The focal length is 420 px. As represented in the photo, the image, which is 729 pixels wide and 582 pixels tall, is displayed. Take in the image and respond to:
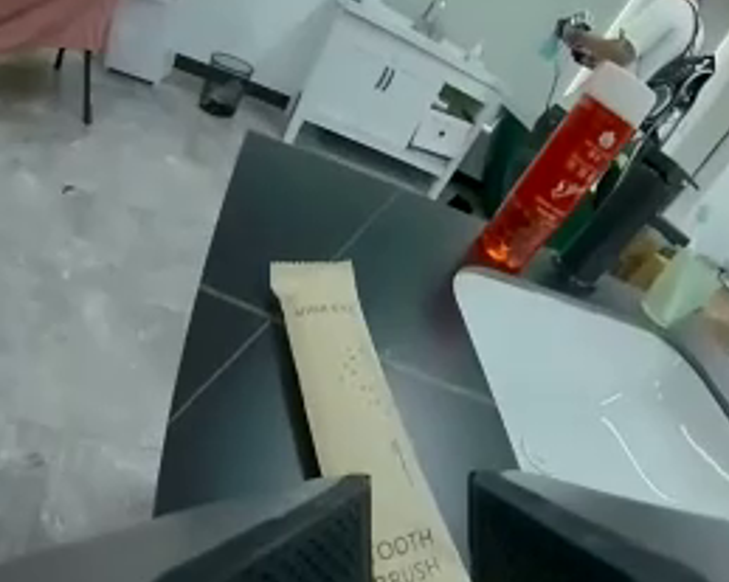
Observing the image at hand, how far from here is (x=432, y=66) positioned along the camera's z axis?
198.9 centimetres

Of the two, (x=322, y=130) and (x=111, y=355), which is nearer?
(x=111, y=355)

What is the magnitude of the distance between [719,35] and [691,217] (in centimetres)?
185.1

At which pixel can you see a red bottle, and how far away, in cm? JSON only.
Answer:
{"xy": [564, 178], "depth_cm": 34.9}

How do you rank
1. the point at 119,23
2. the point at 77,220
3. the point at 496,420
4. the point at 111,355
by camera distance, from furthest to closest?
the point at 119,23 → the point at 77,220 → the point at 111,355 → the point at 496,420

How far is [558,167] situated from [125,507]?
3.084 feet

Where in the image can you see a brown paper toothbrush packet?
(387, 485)

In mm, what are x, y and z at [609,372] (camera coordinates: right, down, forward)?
(230, 80, 361)

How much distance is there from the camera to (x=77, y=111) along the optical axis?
1563 mm

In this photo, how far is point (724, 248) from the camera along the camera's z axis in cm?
384.2

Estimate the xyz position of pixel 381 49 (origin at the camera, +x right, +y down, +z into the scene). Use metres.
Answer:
(0.062, -1.187, 1.905)

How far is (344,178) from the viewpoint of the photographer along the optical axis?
15.52 inches

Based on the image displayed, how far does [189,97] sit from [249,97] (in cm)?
42.6

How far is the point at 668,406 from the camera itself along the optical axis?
0.368m

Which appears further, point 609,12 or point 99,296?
point 609,12

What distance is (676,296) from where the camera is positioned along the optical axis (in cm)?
48.7

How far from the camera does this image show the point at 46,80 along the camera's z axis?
5.296 ft

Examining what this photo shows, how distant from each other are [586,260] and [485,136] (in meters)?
2.412

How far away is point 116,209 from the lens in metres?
1.294
